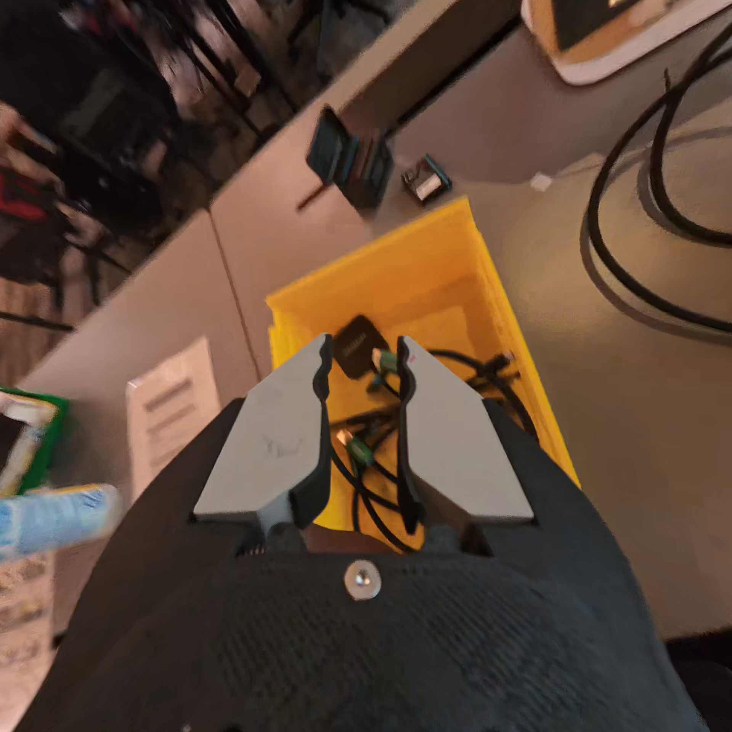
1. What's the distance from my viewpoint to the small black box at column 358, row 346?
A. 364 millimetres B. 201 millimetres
A.
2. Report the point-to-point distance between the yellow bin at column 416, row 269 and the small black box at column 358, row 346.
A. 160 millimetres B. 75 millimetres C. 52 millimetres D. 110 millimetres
D.
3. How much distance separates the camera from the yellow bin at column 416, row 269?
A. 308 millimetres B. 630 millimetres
A.
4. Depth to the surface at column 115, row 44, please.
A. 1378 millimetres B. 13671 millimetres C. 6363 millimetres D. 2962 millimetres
A.
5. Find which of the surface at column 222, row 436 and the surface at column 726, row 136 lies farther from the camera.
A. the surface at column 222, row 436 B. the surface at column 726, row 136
B.
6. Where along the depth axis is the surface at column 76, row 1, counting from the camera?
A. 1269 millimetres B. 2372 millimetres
A.
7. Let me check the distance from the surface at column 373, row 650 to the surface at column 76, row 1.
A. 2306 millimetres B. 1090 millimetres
A.
